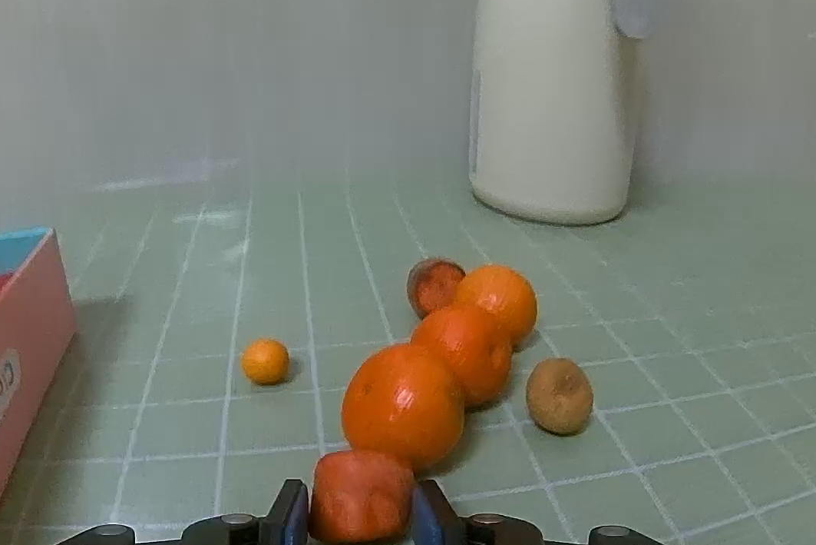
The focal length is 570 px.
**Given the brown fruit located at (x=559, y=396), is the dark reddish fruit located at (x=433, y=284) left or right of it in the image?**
left

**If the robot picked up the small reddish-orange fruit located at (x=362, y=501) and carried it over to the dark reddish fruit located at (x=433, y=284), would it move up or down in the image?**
up

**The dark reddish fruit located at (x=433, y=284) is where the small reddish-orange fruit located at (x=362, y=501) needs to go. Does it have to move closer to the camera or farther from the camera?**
farther

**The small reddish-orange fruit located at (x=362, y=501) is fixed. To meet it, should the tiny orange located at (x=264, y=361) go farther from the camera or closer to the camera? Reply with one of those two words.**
closer

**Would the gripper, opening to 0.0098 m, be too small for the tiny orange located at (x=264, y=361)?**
Yes

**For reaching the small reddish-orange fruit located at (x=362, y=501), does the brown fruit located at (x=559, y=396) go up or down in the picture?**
down

